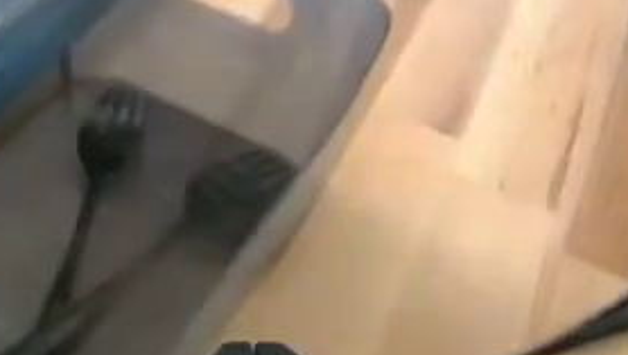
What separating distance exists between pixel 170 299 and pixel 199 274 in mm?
16

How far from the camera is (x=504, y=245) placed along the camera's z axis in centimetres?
31.0

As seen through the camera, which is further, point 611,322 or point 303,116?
point 303,116

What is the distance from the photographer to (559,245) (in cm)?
31.6

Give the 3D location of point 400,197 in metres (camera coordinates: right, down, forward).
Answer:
(0.035, 0.009, 0.317)

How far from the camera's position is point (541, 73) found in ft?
1.321

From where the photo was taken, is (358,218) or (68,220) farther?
(358,218)

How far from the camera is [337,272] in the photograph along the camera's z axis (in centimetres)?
28.0

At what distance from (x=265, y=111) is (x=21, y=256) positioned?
0.132 metres

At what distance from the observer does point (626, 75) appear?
416 mm

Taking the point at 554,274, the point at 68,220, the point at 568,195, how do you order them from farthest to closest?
the point at 568,195 → the point at 554,274 → the point at 68,220

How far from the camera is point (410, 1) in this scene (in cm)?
43.1

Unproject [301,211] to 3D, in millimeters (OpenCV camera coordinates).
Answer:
(-6, 14, 298)

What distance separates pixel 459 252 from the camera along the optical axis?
0.301 metres

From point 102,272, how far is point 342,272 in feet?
0.294

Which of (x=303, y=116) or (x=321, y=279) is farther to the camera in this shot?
(x=303, y=116)

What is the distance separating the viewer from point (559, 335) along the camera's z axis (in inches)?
11.06

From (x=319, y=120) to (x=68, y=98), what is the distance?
0.112 metres

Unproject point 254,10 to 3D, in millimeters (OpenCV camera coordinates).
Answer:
(-33, -87, 392)

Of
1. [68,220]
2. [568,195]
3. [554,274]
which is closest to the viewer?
[68,220]

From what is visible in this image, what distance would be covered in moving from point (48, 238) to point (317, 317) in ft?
0.337

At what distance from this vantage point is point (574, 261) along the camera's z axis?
1.021ft

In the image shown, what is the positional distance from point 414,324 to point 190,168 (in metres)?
0.108
